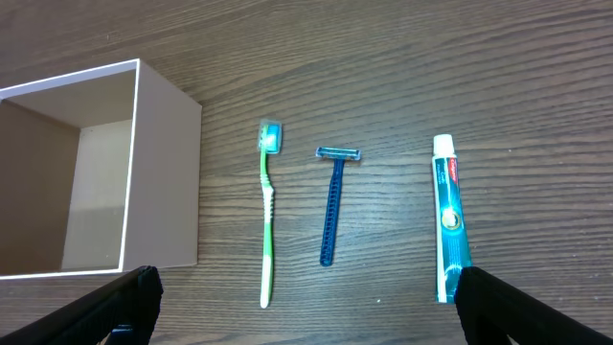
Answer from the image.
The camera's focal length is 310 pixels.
[request] Report the depth value at the green toothbrush seen at (266, 216). Give it in inches.
[reply] 12.4
[request] How far does the camera sit from the toothpaste tube seen at (448, 230) in inches?
[reply] 10.3
[request] camera to the blue razor seen at (331, 207) distance pls
Give it in inches.
[reply] 11.9
